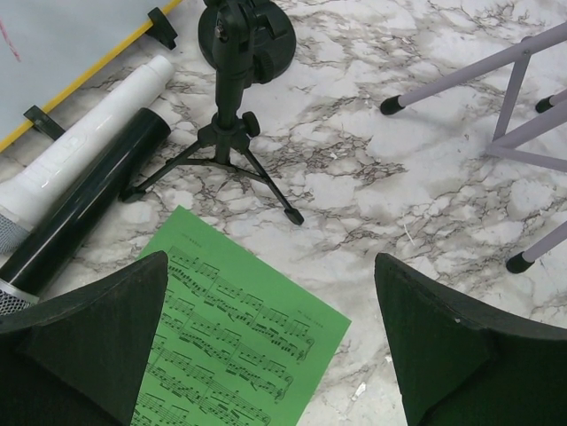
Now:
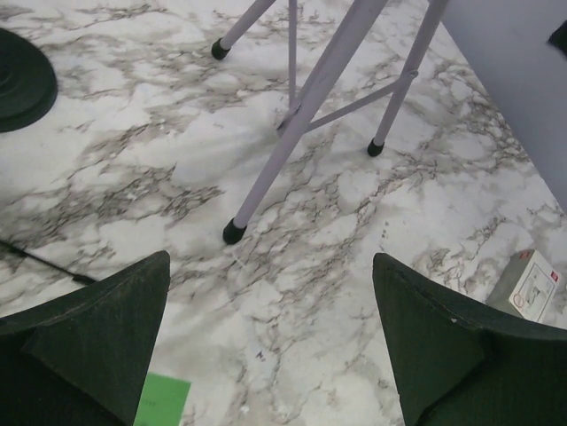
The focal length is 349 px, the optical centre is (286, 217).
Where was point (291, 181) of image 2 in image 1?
[468, 176]
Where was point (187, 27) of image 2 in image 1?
[402, 13]
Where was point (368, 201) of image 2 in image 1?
[538, 213]
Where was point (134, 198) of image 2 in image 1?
[335, 157]
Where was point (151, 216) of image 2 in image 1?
[345, 175]
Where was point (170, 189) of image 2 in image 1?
[364, 157]
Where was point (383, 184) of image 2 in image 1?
[557, 201]
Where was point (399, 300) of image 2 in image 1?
on the gripper
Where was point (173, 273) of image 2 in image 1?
[354, 228]
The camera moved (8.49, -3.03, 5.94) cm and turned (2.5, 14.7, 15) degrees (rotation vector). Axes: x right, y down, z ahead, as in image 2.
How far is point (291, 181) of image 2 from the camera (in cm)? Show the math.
In image 1: (468, 176)
Lens distortion: small
Without the rotation = (468, 176) rotated by (-2.5, -14.7, -15) degrees = (353, 164)
Disparity in x = 353 - 291 = 62 px
Pixels from centre = 353 - 286 = 67 px
Depth = (focal length × move right - pixels from centre × move ahead) / disparity = (349 × 8.49 - 67 × 5.94) / 62 = (2963.01 - 397.98) / 62 = 2565.03 / 62 = 41.4 cm
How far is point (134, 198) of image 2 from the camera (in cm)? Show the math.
In image 1: (335, 157)
Lens distortion: small
Without the rotation = (335, 157) rotated by (-2.5, -14.7, -15) degrees = (231, 173)
Disparity in x = 231 - 134 = 97 px
Pixels from centre = 231 - 286 = -55 px
Depth = (focal length × move right - pixels from centre × move ahead) / disparity = (349 × 8.49 - (-55) × 5.94) / 97 = (2963.01 - (-326.7)) / 97 = 3289.71 / 97 = 33.9 cm
